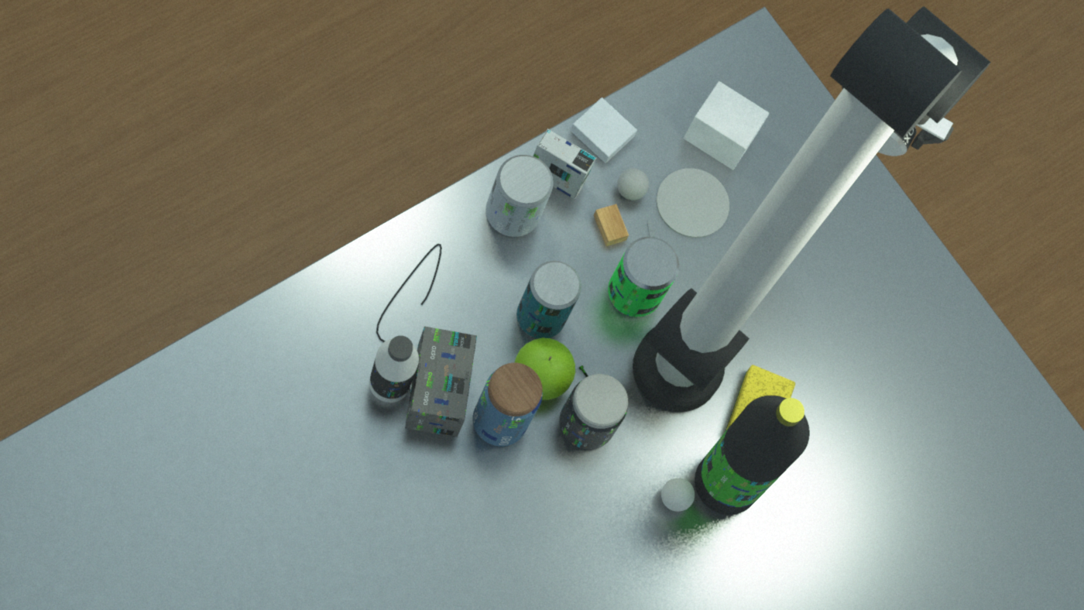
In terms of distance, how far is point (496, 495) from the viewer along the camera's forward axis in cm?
276.9

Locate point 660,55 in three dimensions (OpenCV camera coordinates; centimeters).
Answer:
(21.1, -44.6, 388.0)

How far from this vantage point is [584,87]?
3833 millimetres

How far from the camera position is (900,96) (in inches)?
85.43

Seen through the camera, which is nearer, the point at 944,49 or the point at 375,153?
the point at 944,49

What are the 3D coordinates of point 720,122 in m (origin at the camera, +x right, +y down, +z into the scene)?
(0.240, -0.245, 2.928)

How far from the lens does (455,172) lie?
3.735 meters

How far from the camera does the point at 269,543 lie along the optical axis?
2.699m

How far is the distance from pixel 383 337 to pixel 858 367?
25.11 inches

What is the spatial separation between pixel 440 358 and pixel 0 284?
109.5 cm

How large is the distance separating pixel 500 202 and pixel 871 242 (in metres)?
0.534

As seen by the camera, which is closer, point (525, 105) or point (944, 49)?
point (944, 49)

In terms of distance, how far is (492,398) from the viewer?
105.12 inches

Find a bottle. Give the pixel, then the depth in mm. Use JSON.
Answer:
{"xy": [393, 369], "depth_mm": 2689}

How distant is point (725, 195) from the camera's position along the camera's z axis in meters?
2.967

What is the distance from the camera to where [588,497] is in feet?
9.148

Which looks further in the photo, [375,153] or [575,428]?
[375,153]

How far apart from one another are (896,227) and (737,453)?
0.531m

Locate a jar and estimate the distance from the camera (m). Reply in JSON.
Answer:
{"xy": [594, 411], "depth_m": 2.723}
